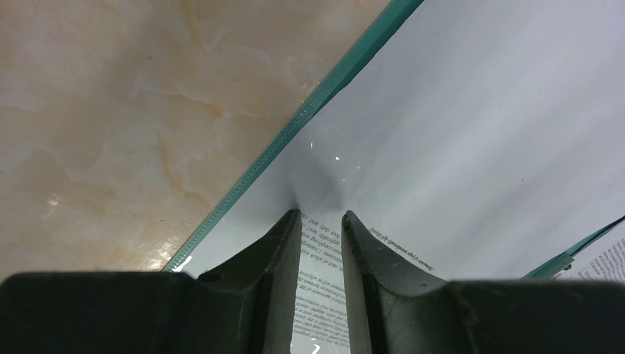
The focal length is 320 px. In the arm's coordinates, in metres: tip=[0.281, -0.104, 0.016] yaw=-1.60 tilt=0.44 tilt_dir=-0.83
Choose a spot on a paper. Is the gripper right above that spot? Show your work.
Paper: pixel (463, 145)
Spot straight below the gripper: (313, 210)
Gap right in the picture ≈ 0.078 m
Gap up in the picture ≈ 0.024 m
Picture right, in the arm's axes = (cos(yaw), sin(yaw)) = (cos(-1.60), sin(-1.60)) = (-0.029, -1.000)
Picture up, in the arm's axes = (-sin(yaw), cos(yaw)) = (1.000, -0.029)
Move = gap right * picture right + gap up * picture up = 0.078 * (-0.029, -1.000) + 0.024 * (1.000, -0.029) = (0.022, -0.079) m
Goal = tip + move = (0.281, -0.104) + (0.022, -0.079) = (0.303, -0.183) m
Length of the move = sqrt(0.022^2 + (-0.079)^2) = 0.082 m
Lined up (within 0.02 m)? 0.082 >= 0.02, so no
